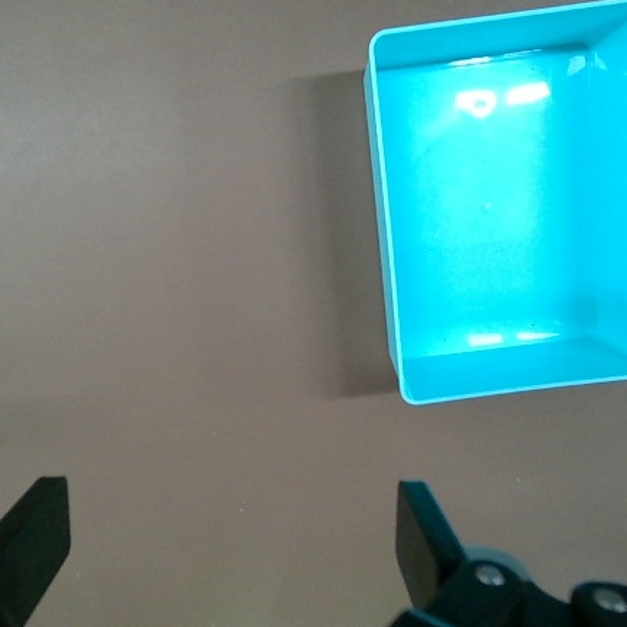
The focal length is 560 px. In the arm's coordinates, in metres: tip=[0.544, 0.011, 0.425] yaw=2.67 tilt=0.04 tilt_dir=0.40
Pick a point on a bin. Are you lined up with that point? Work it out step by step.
Bin: pixel (385, 228)
Spot straight below the gripper: (271, 286)
Gap right in the image: about 0.103 m
Gap up in the image: about 0.064 m
Image right, in the arm's axes = (cos(yaw), sin(yaw)) = (cos(2.67), sin(2.67)) = (-0.891, 0.454)
Image up, in the arm's axes = (-sin(yaw), cos(yaw)) = (-0.454, -0.891)
Move = gap right * image right + gap up * image up = 0.103 * (-0.891, 0.454) + 0.064 * (-0.454, -0.891) = (-0.121, -0.010) m
New position = tip + move = (0.544, 0.011) + (-0.121, -0.010) = (0.423, 0.001) m
Distance to move = sqrt((-0.121)^2 + (-0.010)^2) = 0.121 m
Lined up (within 0.02 m)? 0.121 >= 0.02, so no
